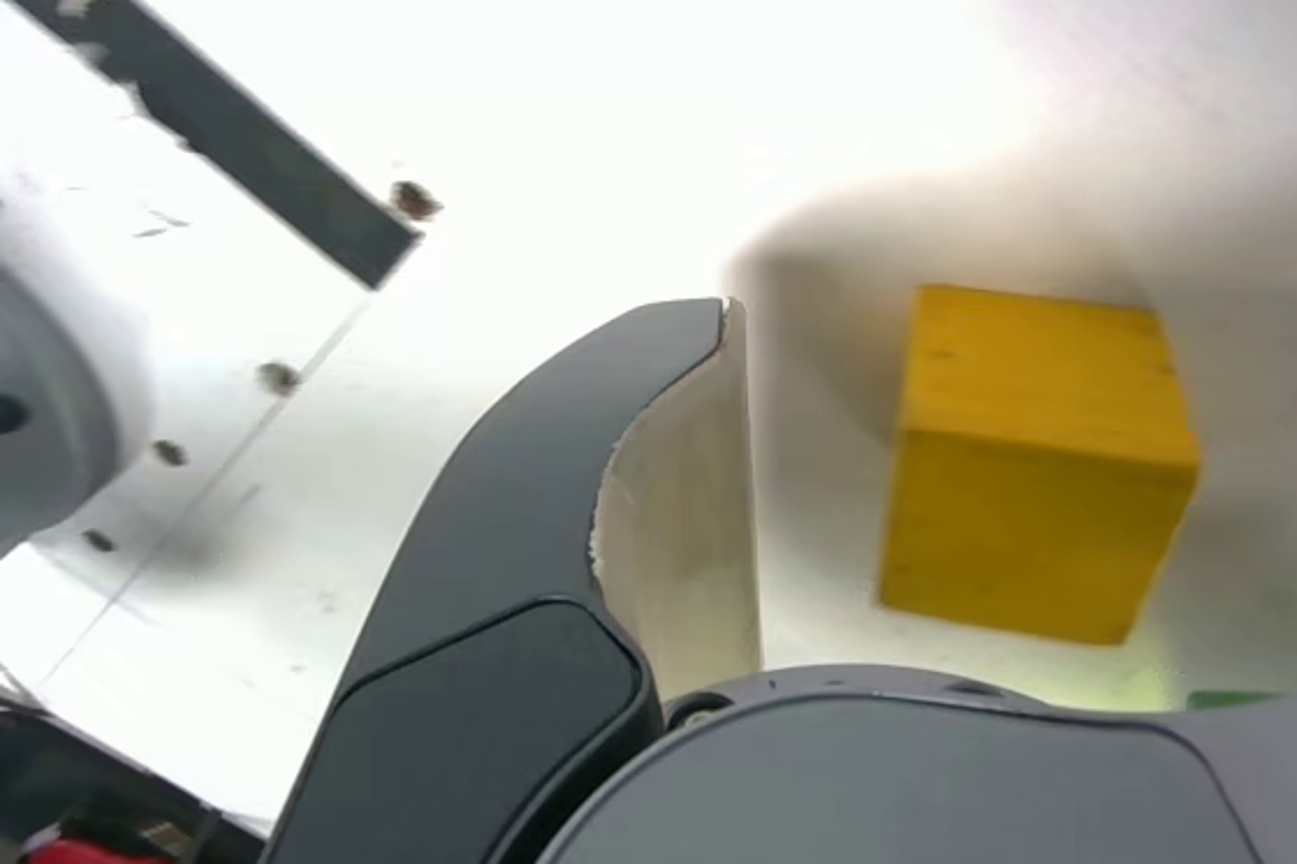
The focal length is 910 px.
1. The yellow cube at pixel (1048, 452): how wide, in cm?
~3.8 centimeters
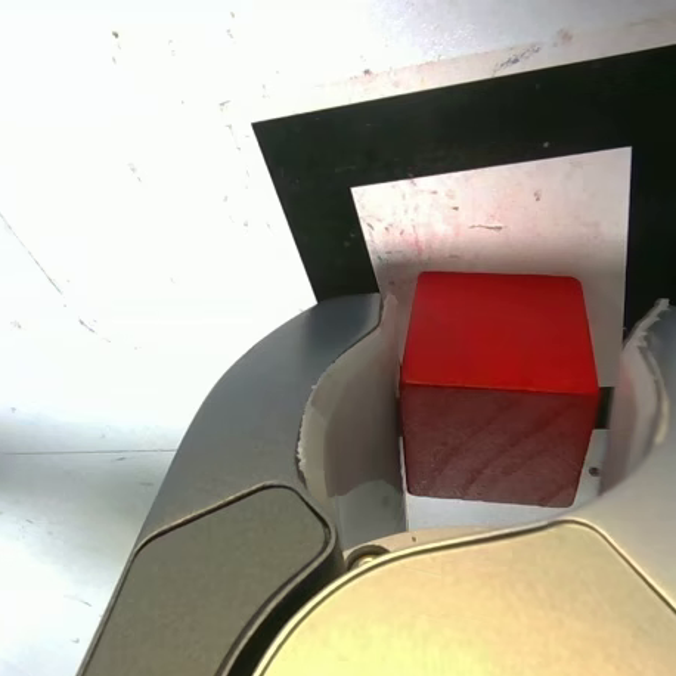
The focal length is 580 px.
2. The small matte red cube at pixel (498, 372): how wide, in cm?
~3.8 centimeters
